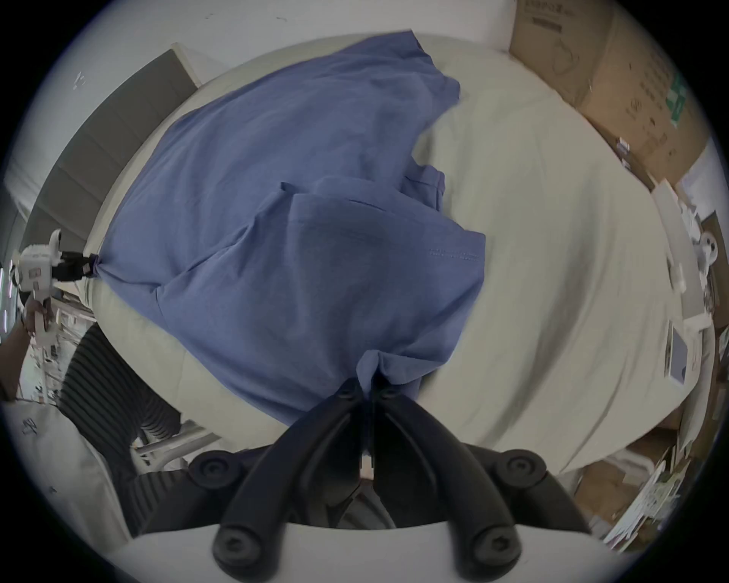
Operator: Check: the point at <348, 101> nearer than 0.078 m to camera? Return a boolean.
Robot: False
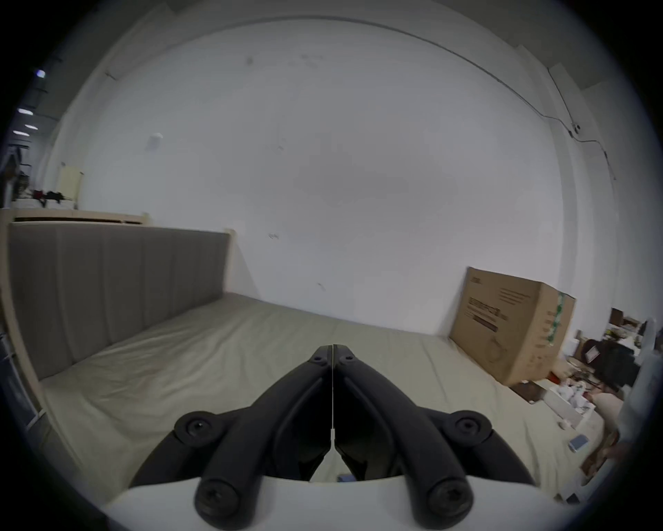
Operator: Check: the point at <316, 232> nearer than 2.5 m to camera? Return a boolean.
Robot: True
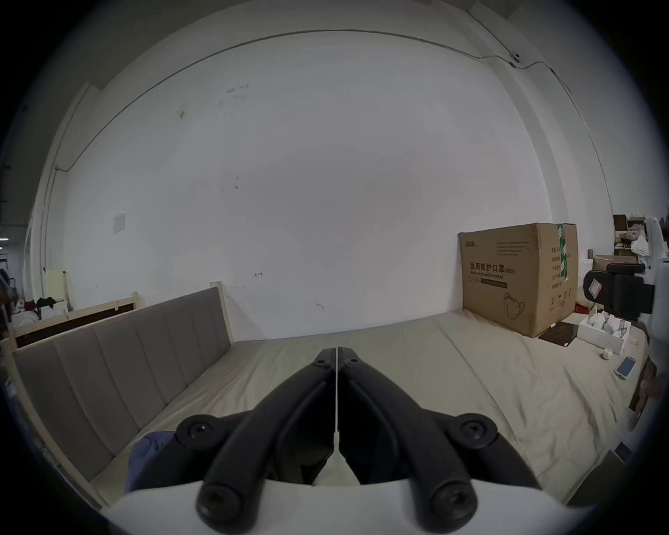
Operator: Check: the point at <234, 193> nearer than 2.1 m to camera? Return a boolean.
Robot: True
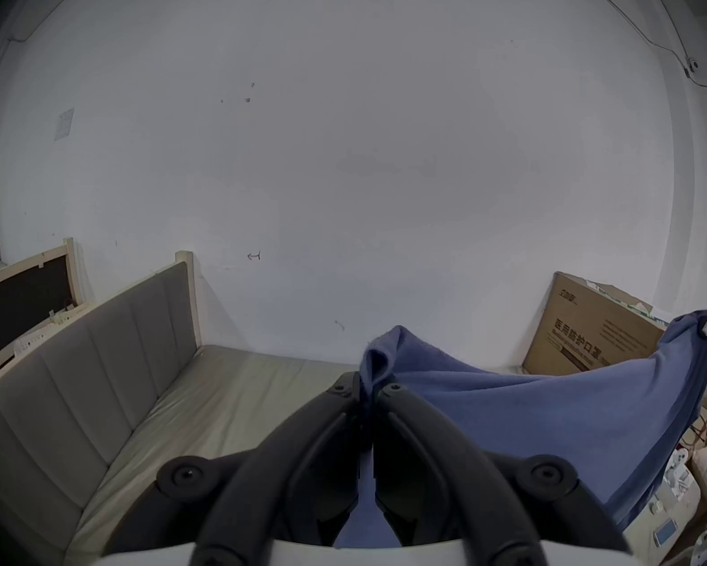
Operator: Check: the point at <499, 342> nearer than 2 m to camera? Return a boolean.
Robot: True
